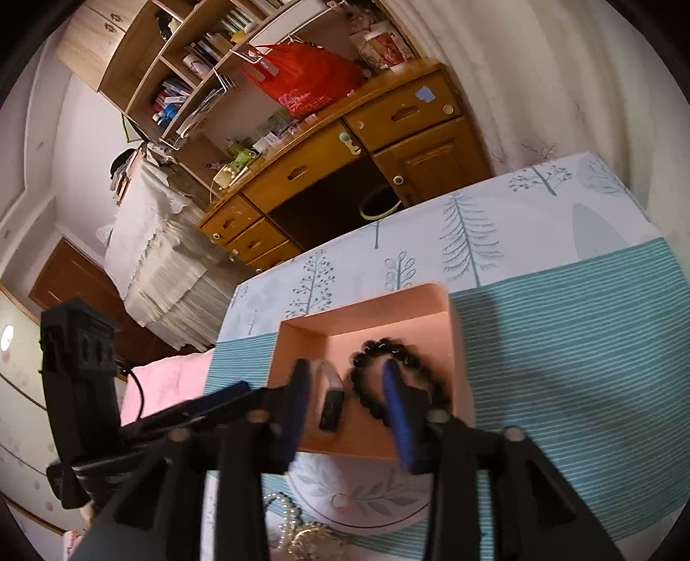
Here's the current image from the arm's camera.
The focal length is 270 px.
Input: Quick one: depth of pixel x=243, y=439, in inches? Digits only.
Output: 3
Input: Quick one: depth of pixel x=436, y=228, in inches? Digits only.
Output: 11
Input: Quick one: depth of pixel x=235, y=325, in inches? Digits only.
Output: 18
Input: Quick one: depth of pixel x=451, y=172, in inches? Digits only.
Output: 30
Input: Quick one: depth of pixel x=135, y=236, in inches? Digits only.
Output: 48
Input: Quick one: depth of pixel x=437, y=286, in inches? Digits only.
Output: 7
